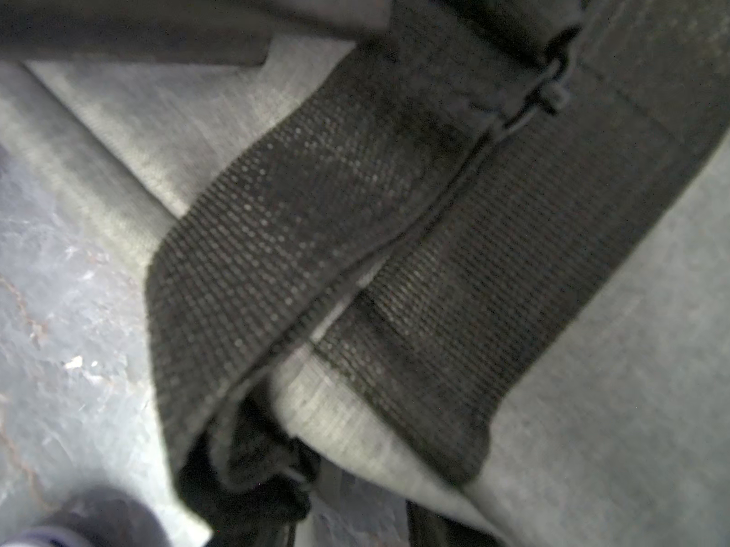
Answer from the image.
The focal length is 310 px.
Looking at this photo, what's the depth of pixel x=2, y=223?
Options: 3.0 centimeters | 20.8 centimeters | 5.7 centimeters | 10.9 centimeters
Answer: 10.9 centimeters
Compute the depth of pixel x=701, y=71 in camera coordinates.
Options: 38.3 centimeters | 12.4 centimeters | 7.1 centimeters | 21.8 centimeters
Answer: 7.1 centimeters
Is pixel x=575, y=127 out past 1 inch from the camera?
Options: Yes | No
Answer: Yes
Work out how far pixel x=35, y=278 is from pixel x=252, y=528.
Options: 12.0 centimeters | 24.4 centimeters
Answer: 12.0 centimeters
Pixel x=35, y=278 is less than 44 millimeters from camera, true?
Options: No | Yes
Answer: No
